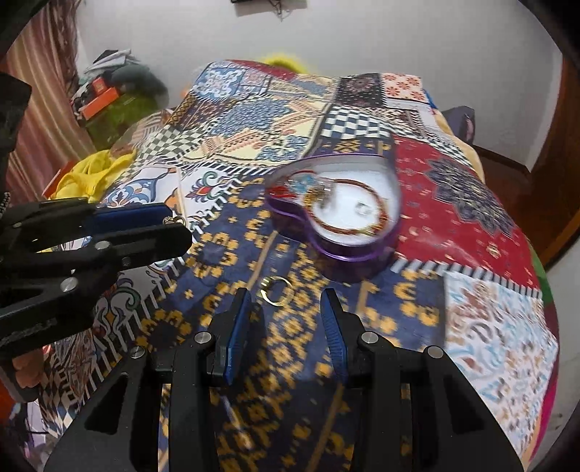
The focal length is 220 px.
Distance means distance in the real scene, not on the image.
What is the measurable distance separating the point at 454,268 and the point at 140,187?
295 mm

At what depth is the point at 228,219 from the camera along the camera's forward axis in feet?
0.61

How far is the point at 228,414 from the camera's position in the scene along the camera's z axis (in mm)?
88

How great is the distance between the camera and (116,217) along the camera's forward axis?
103 mm

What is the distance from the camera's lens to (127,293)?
130 mm

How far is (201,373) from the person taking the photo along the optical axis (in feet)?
0.20

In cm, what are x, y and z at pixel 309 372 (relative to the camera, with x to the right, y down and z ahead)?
(1.4, 6.9, 10.2)

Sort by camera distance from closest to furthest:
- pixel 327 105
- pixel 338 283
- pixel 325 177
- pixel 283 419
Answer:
pixel 283 419 → pixel 338 283 → pixel 325 177 → pixel 327 105

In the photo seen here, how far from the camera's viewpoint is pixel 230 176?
0.23 meters

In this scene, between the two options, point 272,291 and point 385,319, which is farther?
point 272,291

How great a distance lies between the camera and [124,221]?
0.353 ft

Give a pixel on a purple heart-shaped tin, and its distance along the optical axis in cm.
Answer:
[348, 251], 11.2 cm

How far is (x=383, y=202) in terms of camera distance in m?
0.14

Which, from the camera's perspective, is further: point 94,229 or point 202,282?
point 202,282

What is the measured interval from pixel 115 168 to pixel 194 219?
0.47 metres

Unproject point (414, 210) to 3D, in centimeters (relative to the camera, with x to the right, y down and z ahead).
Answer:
(10.5, -2.3, 15.6)

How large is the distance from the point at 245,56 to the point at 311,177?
140.5 centimetres

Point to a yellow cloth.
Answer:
(87, 174)
